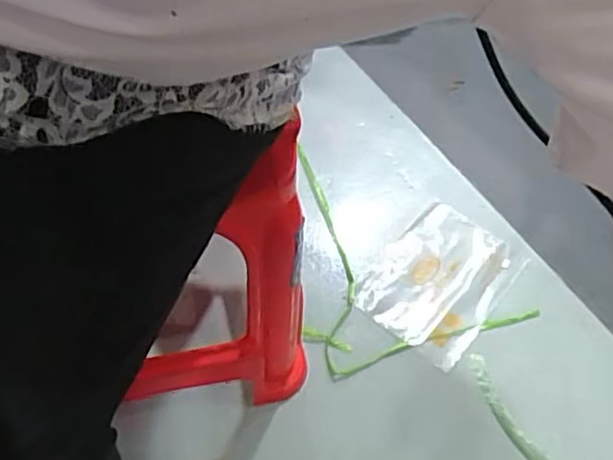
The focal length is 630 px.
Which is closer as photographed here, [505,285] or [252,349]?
[252,349]

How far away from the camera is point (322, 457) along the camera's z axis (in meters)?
0.908

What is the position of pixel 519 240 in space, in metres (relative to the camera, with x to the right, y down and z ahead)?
(0.388, 0.019, 1.178)

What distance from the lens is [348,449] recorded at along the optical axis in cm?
92.3

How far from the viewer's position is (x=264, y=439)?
90.3cm

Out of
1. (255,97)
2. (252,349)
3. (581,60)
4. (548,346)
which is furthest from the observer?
(548,346)

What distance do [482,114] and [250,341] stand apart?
881 millimetres

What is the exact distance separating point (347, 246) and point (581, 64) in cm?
90.3

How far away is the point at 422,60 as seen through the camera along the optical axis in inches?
58.57

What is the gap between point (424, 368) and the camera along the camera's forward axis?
101.4 cm

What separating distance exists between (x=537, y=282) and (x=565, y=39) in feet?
3.239

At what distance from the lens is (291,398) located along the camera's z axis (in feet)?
3.109

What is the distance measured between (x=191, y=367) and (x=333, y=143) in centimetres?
61.0

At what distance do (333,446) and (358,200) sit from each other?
47.3cm

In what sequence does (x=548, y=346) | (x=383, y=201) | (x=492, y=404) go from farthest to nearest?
(x=383, y=201) → (x=548, y=346) → (x=492, y=404)

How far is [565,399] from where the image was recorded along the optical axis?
1.033 metres

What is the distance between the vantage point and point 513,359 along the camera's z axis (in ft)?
3.513

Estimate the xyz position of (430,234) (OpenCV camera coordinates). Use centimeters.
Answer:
(22.4, 0.9, 115.9)

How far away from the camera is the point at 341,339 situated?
1012 millimetres

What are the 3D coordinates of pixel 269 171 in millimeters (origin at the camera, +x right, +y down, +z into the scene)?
(-36, -56, 609)

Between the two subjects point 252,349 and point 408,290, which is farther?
point 408,290

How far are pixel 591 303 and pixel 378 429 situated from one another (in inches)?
18.05

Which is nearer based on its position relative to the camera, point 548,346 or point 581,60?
point 581,60
